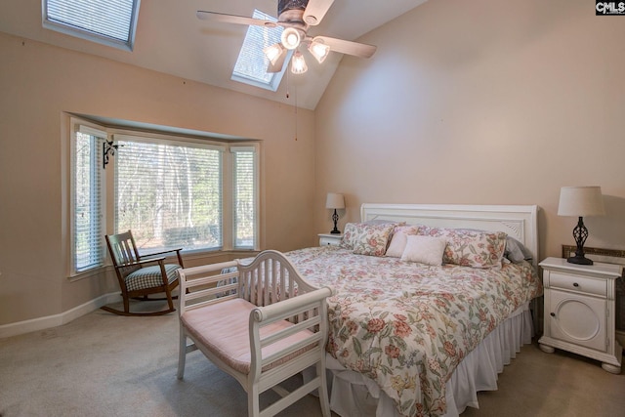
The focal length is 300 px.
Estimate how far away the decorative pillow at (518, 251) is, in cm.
277.3
